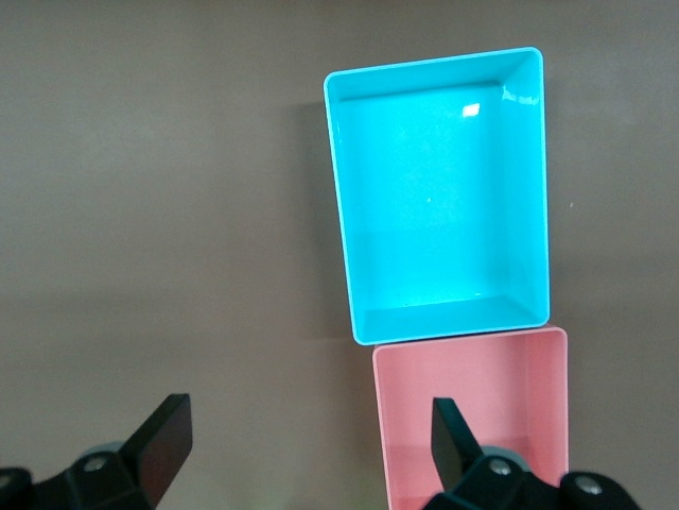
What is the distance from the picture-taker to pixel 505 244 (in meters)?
0.581

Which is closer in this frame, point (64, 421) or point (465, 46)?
point (465, 46)

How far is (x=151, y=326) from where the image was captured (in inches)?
24.09

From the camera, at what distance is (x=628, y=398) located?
613mm

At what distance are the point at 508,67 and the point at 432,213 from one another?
202mm

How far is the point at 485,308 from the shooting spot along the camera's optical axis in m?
0.560

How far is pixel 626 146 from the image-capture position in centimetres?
55.7

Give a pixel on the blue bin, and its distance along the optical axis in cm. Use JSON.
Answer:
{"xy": [440, 192], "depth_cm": 57.3}

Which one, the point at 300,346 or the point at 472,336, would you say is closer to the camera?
the point at 472,336

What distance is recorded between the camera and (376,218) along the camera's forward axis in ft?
1.904

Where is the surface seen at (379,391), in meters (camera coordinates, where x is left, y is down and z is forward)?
(-0.047, 0.170, 0.519)

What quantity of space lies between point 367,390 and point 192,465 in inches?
12.07

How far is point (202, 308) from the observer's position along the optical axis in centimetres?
60.6

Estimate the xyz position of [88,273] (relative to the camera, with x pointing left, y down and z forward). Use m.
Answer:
(0.374, 0.025, 0.601)

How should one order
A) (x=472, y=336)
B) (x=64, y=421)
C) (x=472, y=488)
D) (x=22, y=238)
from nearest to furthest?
(x=472, y=488)
(x=472, y=336)
(x=22, y=238)
(x=64, y=421)

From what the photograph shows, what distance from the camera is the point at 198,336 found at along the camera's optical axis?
0.613 m

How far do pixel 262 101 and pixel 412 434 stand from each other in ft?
1.751

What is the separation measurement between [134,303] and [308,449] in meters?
0.347
